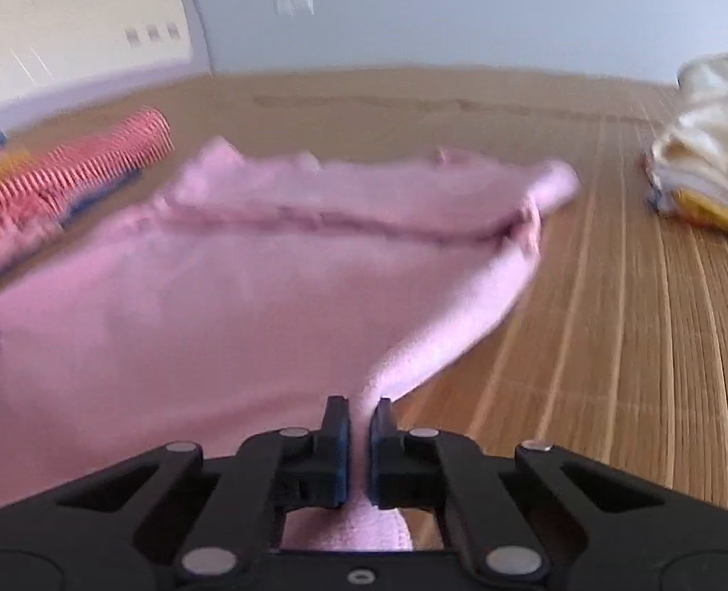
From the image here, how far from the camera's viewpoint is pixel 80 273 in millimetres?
330

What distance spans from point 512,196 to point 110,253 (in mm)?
303

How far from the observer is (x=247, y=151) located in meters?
0.628

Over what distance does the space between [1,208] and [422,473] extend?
512 mm

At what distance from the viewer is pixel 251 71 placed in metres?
2.074

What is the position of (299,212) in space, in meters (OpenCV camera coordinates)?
(-0.046, -0.059, 0.362)

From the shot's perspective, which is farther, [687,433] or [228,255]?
[228,255]

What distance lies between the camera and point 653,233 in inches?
13.28

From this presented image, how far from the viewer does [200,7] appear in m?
2.013

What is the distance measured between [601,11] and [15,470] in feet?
5.963

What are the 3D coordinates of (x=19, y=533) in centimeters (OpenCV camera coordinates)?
(-4.7, 3.3, 5.4)

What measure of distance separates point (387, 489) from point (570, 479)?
0.112 ft

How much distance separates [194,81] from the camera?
5.952ft

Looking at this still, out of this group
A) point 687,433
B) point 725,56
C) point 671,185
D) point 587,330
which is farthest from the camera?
point 725,56

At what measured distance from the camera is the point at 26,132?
1244 millimetres

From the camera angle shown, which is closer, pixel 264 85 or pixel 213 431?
pixel 213 431

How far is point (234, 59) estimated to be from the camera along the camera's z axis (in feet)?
6.820

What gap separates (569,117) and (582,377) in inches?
26.38

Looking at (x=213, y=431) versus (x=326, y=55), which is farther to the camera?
(x=326, y=55)

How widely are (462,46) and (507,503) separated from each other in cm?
185.3

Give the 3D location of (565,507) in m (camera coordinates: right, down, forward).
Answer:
(0.029, 0.031, 0.066)

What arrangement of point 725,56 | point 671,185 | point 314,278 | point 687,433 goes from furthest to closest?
point 725,56
point 671,185
point 314,278
point 687,433

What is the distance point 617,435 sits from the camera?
187mm
